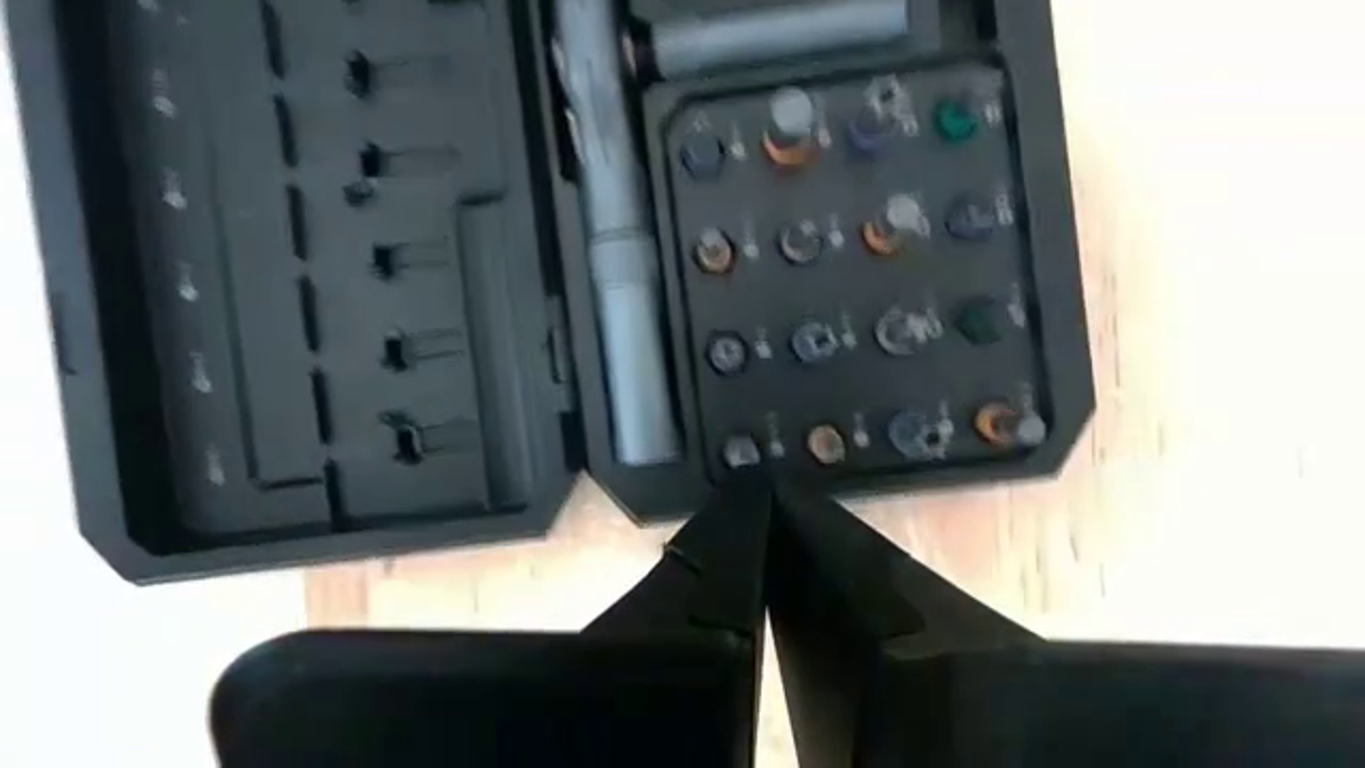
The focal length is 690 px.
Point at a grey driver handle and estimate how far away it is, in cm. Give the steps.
Pixel: (623, 342)
Edges: (590, 235), (649, 226)
Span in the image = sqrt((649 - 590)**2 + (235 - 226)**2) = 60 px
Real span ~ 1.1 cm
Distance from the camera = focal length * real span / span in the image = 690 * 1.1 / 60 = 12.7 cm
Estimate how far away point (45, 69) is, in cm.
12.5
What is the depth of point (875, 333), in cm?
12.1
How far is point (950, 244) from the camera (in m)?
0.120
